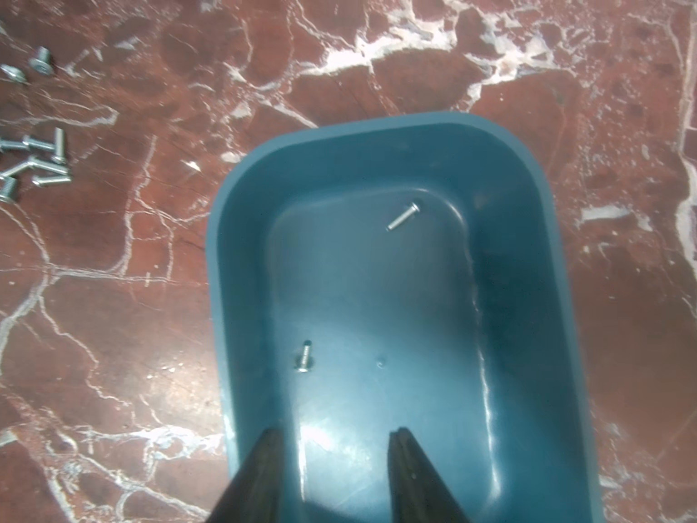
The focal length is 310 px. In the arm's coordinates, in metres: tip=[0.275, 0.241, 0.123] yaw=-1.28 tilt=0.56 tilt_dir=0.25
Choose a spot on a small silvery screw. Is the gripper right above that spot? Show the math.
Small silvery screw: at (412, 209)
Where the gripper would land: (333, 368)
Gap right in the picture ≈ 0.054 m
Gap up in the picture ≈ 0.099 m
Picture right, in the arm's axes = (cos(yaw), sin(yaw)) = (cos(-1.28), sin(-1.28)) = (0.287, -0.958)
Picture up, in the arm's axes = (-sin(yaw), cos(yaw)) = (0.958, 0.287)
Move = gap right × picture right + gap up × picture up = 0.054 × (0.287, -0.958) + 0.099 × (0.958, 0.287) = (0.110, -0.023) m
Goal = tip + move = (0.275, 0.241) + (0.110, -0.023) = (0.385, 0.218) m
Distance to move = √(0.110² + (-0.023)²) = 0.112 m
Lined up (within 0.02 m)? 0.112 ≥ 0.02, so no
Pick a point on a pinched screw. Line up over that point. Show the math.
Pinched screw: at (7, 194)
Where the gripper would land: (333, 368)
Gap right in the picture ≈ -0.222 m
Gap up in the picture ≈ 0.107 m
Picture right, in the arm's axes = (cos(yaw), sin(yaw)) = (cos(-1.28), sin(-1.28)) = (0.287, -0.958)
Picture up, in the arm's axes = (-sin(yaw), cos(yaw)) = (0.958, 0.287)
Move = gap right × picture right + gap up × picture up = -0.222 × (0.287, -0.958) + 0.107 × (0.958, 0.287) = (0.039, 0.243) m
Goal = tip + move = (0.275, 0.241) + (0.039, 0.243) = (0.314, 0.484) m
Distance to move = √(0.039² + 0.243²) = 0.246 m
Lined up already (within 0.02 m)? 0.246 ≥ 0.02, so no
